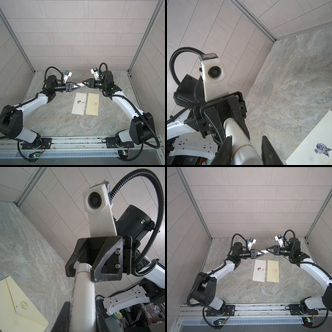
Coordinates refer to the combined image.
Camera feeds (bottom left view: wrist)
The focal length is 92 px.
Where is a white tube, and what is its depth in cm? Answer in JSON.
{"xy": [83, 295], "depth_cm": 8.3}
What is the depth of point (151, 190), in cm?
53.8
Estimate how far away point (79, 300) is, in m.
0.080
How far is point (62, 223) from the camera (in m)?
0.679
